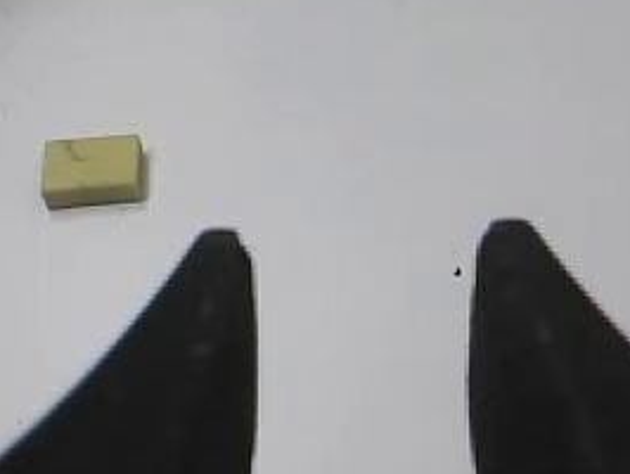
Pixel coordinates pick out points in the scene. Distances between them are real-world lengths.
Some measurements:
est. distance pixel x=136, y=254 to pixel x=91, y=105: 63 mm
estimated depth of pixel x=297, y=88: 409 mm
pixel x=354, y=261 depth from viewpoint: 374 mm
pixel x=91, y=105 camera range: 410 mm
